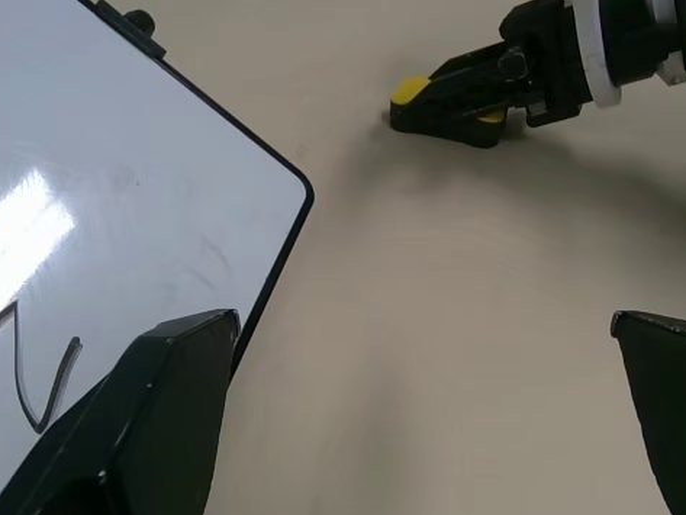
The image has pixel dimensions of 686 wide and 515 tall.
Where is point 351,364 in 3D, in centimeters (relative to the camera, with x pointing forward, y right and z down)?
(22.5, 0.4, 4.2)

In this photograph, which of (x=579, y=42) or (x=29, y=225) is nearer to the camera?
(x=29, y=225)

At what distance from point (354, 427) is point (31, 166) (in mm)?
139

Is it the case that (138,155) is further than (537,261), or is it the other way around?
(537,261)

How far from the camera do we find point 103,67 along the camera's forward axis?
9.01 inches

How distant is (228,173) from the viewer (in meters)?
0.243

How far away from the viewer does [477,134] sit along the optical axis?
0.329m

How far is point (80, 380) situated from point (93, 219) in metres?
0.055

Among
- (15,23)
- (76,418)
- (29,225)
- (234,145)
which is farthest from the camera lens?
(234,145)

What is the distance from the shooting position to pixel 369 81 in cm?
38.9

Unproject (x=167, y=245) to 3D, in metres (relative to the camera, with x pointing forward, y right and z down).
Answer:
(0.206, -0.061, -0.004)

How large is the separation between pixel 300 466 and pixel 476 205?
0.548 feet

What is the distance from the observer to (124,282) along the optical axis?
0.189 metres

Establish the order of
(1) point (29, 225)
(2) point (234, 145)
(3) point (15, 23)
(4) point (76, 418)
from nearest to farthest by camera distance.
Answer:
(4) point (76, 418), (1) point (29, 225), (3) point (15, 23), (2) point (234, 145)

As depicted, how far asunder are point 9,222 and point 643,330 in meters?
0.174

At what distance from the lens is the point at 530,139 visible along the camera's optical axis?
0.339m

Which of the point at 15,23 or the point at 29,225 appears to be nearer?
the point at 29,225

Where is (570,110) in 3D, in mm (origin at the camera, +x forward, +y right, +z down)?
(295, 119, -77)

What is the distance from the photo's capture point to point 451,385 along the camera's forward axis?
219mm

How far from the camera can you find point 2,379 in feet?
0.512

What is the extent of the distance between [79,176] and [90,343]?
0.197 ft

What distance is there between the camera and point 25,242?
0.581 ft

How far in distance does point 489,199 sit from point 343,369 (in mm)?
134
